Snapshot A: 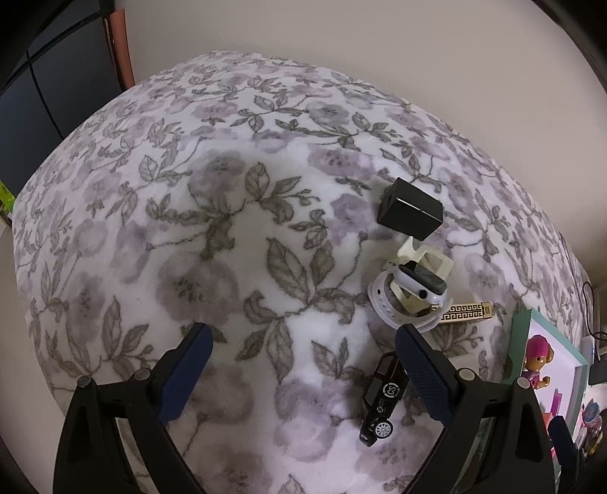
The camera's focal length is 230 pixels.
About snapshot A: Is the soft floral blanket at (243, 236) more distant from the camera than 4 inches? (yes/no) Yes.
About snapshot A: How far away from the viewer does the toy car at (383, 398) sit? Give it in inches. 4.8 inches.
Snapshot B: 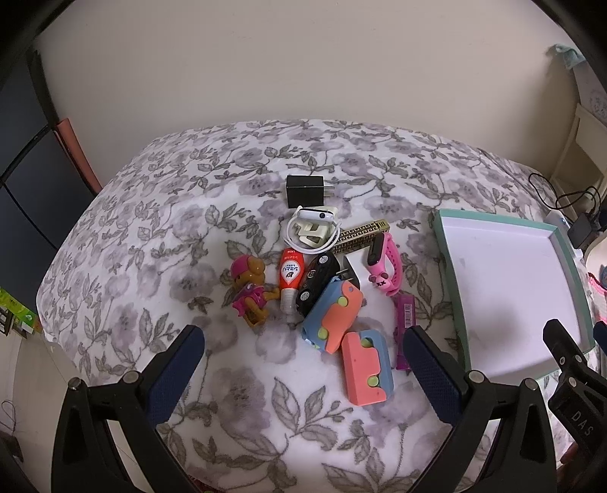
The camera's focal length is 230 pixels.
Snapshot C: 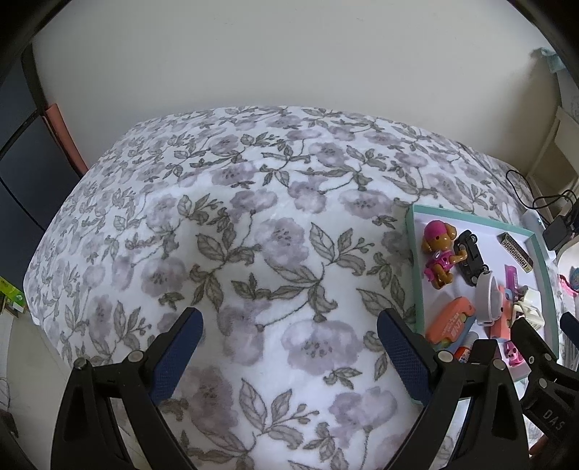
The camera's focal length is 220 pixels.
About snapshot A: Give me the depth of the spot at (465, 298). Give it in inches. 7.3 inches.
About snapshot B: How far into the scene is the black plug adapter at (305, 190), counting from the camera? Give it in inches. 11.9 inches.
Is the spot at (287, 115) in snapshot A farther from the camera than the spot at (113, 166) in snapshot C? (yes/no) No.
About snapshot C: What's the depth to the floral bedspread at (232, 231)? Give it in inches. 11.0 inches.
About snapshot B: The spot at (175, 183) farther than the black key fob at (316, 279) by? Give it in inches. 7.6 inches.
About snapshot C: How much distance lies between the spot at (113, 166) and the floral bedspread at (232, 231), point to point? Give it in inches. 18.8 inches.
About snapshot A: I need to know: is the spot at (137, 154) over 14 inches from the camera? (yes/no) No.
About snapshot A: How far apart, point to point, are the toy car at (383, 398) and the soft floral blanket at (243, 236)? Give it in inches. 6.4 inches.
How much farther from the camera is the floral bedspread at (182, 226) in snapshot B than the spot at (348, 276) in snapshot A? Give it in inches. 6.0 inches.
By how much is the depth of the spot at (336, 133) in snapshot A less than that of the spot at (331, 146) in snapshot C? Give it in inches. 3.9 inches.
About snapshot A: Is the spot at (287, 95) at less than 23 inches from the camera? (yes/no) Yes.
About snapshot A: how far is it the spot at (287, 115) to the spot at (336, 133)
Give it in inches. 3.0 inches.
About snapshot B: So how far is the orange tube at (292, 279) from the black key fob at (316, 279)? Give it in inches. 1.1 inches.
